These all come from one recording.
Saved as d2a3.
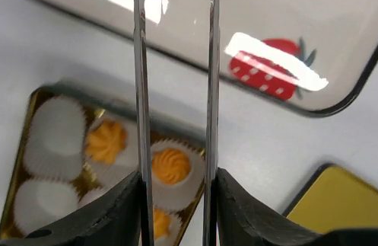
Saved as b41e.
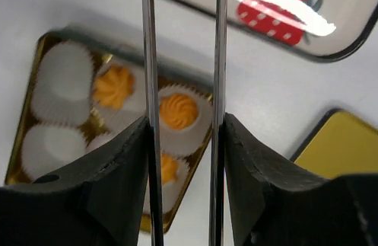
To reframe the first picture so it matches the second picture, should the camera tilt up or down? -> down
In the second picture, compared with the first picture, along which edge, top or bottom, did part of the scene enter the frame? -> bottom
